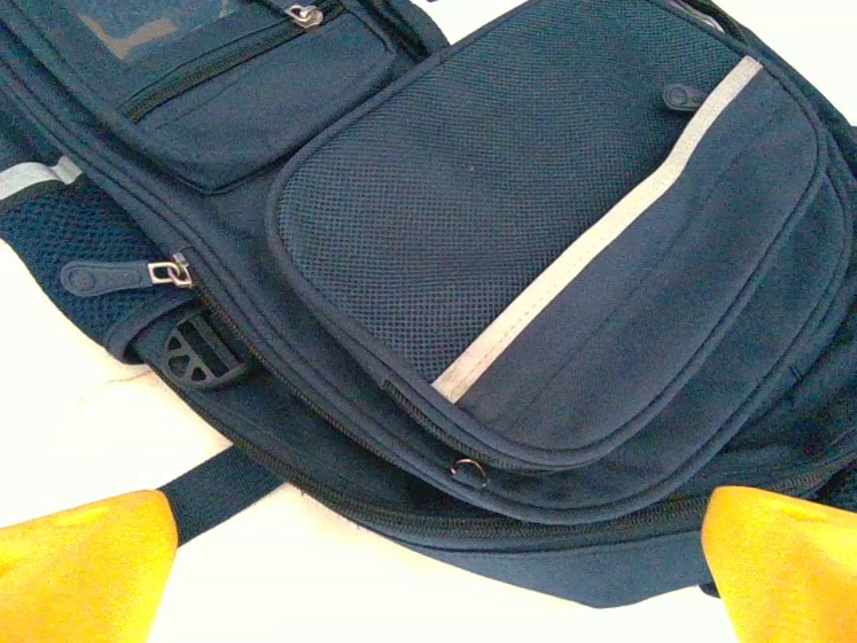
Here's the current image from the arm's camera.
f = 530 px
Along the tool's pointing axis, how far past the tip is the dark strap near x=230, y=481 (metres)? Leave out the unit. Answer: 0.090
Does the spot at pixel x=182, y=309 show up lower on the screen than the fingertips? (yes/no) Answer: no
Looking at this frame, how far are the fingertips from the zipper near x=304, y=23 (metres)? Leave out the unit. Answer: 0.219
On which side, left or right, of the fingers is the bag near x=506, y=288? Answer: right
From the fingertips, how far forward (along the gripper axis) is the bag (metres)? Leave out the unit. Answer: 0.108
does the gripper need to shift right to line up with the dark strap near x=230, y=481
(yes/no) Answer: no
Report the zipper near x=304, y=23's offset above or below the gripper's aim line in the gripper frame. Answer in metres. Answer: up: 0.090
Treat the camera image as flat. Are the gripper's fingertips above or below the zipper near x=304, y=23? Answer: below
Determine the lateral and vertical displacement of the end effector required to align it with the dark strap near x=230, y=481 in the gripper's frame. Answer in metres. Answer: left: 0.081, then down: 0.075
